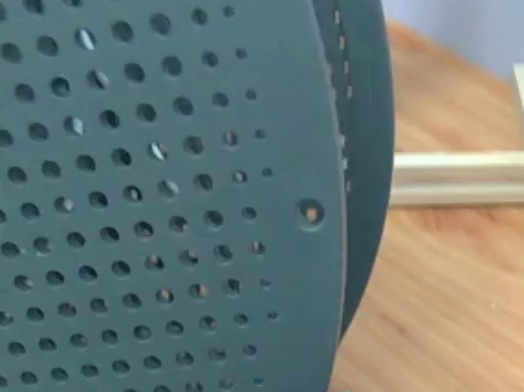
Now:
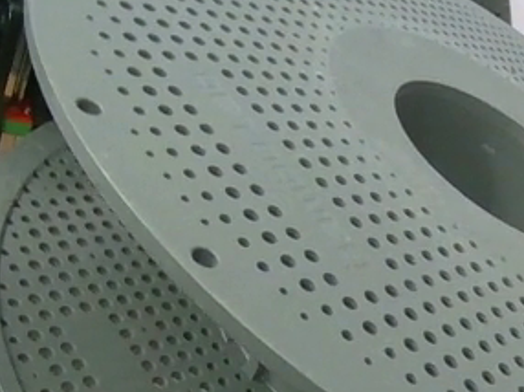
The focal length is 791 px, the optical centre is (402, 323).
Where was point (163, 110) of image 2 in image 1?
out of view
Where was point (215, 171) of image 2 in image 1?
out of view
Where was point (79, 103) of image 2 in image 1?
out of view
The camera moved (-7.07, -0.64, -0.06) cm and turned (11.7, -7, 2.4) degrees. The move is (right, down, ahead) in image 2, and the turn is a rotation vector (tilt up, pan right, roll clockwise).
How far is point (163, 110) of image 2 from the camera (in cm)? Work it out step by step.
Same point in image 1: out of view, so can't triangulate
Estimated depth ~ 12.4 cm
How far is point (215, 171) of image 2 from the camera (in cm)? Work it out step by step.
Same point in image 1: out of view, so can't triangulate
Estimated depth ~ 12.0 cm
